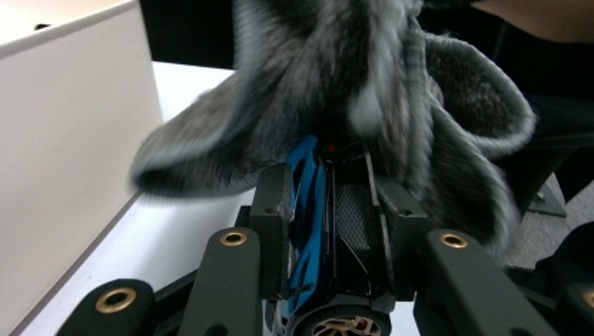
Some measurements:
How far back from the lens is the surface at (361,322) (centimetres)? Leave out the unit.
8.0
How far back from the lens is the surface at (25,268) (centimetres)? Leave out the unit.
17.4
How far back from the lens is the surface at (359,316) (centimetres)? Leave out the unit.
7.6
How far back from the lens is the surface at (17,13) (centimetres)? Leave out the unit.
28.7
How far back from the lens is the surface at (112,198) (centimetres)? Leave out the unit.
23.5
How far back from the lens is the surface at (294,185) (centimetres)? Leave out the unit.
9.9
